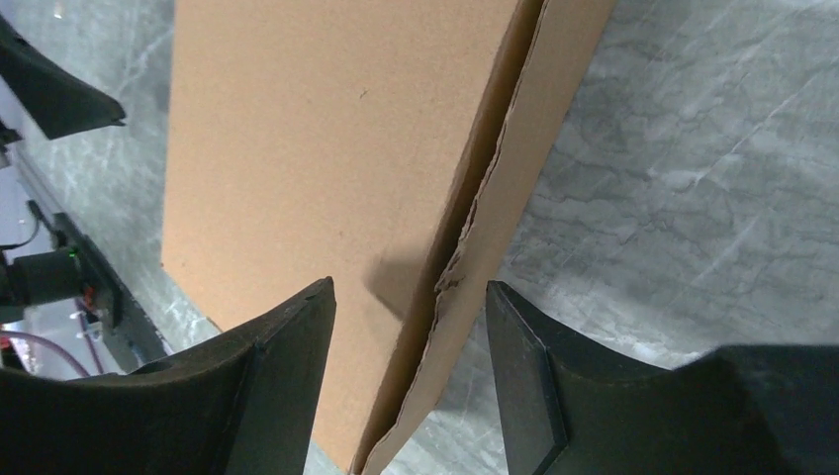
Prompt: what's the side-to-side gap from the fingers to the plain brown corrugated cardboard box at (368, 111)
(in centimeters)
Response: 1.4 cm to the left

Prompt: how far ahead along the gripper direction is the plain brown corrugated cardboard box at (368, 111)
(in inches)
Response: 1.8 in

